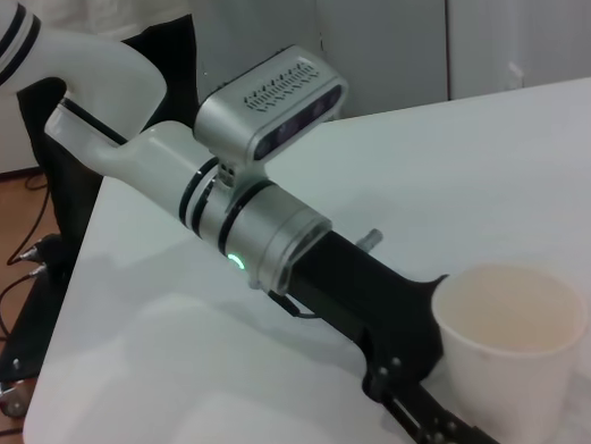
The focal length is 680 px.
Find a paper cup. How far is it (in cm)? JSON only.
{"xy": [512, 321], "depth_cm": 37.3}
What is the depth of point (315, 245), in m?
0.416
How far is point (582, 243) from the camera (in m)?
0.531
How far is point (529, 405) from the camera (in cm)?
35.2
